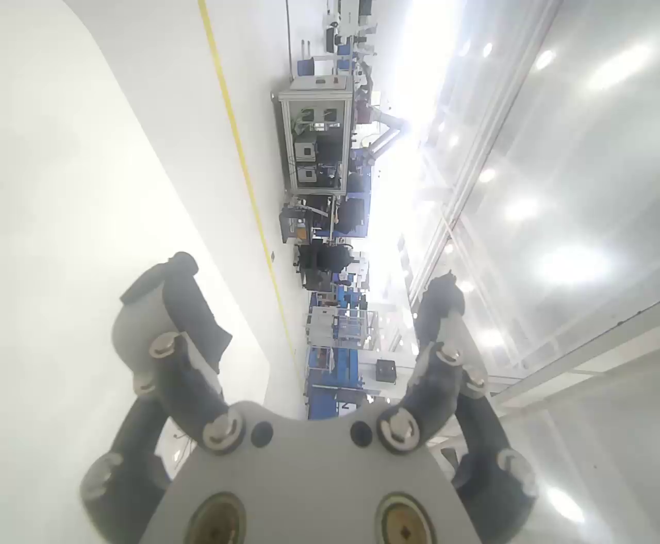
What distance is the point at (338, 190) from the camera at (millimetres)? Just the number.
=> 3333
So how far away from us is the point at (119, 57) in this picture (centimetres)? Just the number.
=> 97
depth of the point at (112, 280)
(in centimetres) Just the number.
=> 26
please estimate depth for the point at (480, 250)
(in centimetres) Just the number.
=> 536
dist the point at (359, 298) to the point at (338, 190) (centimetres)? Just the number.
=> 354
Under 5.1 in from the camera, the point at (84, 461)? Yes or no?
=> no
